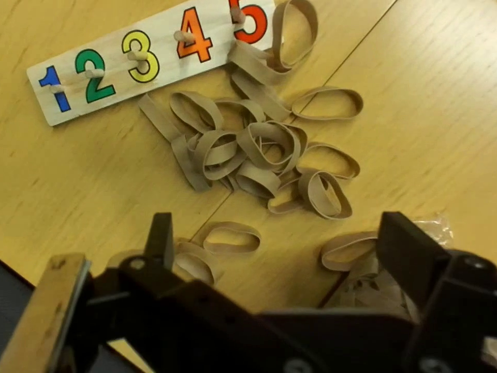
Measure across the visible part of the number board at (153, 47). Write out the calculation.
Physical span ≈ 5.2 cm
Edges: (143, 20), (167, 83)
Span in the image = √((167 - 143)² + (83 - 20)²) = 67 px
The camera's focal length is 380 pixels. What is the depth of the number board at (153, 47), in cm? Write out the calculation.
Depth = focal length × physical span / span in the image = 380 × 5.2 / 67 = 29.5 cm
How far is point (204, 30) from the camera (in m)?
0.293
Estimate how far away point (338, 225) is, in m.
0.327
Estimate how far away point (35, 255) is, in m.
0.399
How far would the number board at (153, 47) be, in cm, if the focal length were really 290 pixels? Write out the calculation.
Depth = focal length × physical span / span in the image = 290 × 5.2 / 67 = 22.5 cm
